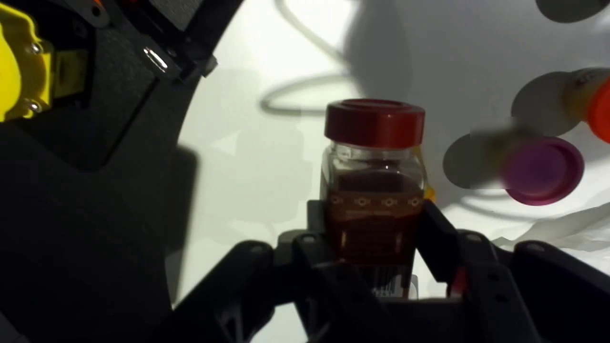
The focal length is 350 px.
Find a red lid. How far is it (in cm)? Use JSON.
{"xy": [374, 124], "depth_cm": 14.0}
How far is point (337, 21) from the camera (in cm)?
27.0
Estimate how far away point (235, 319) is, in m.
0.10
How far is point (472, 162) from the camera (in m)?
0.30
